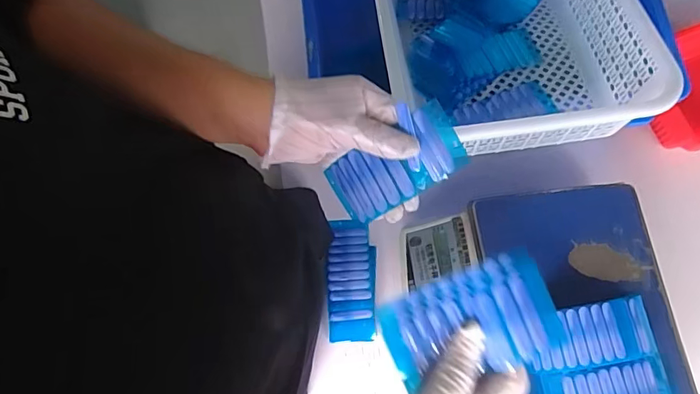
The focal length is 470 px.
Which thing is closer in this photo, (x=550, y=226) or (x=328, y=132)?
(x=328, y=132)

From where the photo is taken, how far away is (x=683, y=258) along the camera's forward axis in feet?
1.954

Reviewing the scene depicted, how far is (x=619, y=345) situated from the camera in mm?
433

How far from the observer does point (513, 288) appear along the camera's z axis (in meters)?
0.309

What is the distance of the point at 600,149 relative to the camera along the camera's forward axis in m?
0.600

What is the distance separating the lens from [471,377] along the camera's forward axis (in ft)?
0.999

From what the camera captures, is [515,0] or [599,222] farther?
[515,0]

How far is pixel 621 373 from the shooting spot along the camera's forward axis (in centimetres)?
43.9

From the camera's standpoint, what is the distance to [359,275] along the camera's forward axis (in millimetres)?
609

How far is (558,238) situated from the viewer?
1.664 feet

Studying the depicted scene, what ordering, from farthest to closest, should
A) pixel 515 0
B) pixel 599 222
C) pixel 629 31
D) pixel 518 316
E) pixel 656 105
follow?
pixel 515 0 → pixel 599 222 → pixel 629 31 → pixel 656 105 → pixel 518 316

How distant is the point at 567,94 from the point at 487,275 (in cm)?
30.1

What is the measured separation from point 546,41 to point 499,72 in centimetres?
8.7

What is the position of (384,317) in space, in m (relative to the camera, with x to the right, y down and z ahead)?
(0.025, 0.083, 0.329)

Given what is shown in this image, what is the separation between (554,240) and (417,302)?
0.831 ft

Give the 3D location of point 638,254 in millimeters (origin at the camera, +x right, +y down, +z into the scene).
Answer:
(320, 64, 498)

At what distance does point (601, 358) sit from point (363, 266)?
293mm

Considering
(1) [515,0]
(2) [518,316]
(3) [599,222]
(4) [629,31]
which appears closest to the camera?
(2) [518,316]

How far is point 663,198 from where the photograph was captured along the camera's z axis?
60.8cm

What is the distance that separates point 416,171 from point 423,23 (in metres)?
0.298

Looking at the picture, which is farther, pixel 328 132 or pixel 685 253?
pixel 685 253

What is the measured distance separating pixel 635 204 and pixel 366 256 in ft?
1.079

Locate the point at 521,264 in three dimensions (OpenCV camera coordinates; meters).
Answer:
(0.116, 0.046, 0.313)
